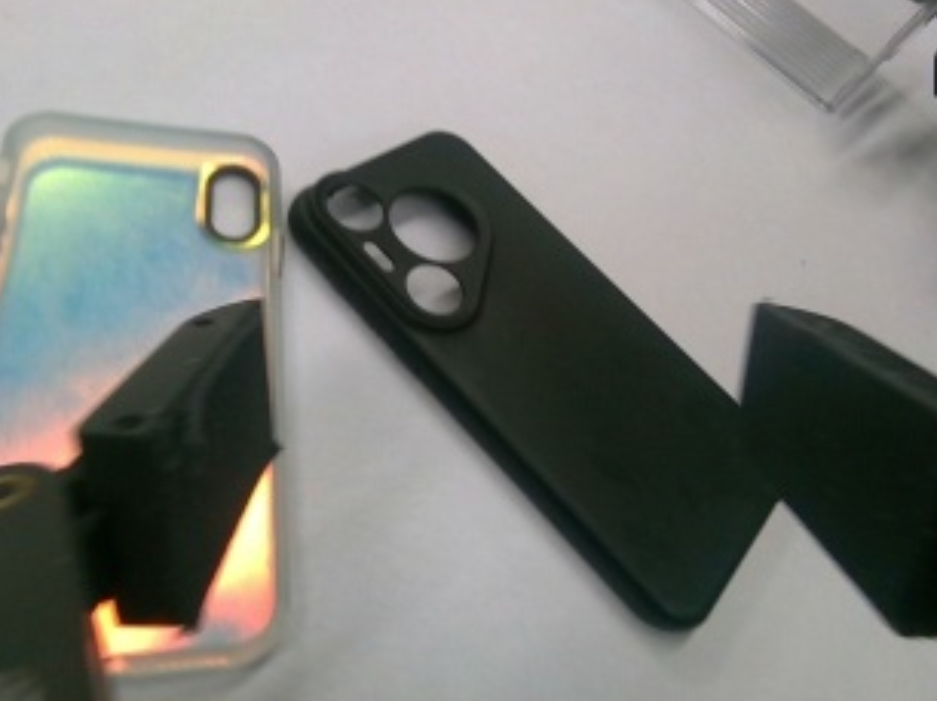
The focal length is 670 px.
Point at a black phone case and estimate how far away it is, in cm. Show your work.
Position in the image: (571, 387)
Endpoints: (366, 163), (736, 563)
Apparent span = sqrt((736 - 366)^2 + (563 - 163)^2) = 545 px
Real span: about 16.1 cm
Distance = focal length * real span / apparent span = 670 * 16.1 / 545 = 19.8 cm
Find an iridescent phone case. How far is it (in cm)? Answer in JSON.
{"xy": [111, 255], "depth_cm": 18.1}
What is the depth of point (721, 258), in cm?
26.3
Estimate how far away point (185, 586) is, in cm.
7.3
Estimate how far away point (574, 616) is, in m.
0.17
